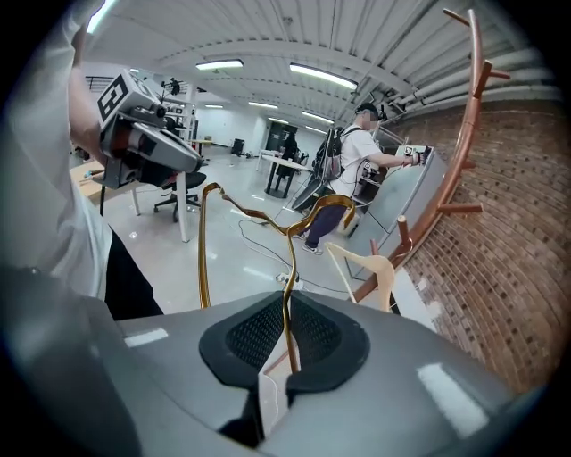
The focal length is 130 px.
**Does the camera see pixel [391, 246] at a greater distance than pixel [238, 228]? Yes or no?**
no

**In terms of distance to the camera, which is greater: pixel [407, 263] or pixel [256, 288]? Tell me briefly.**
Pixel [407, 263] is further.

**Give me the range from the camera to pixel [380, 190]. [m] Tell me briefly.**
I'd say 1.30 m.

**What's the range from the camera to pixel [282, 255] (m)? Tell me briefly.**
Close to 1.44 m.

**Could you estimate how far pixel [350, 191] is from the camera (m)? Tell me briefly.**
Its depth is about 1.13 m.

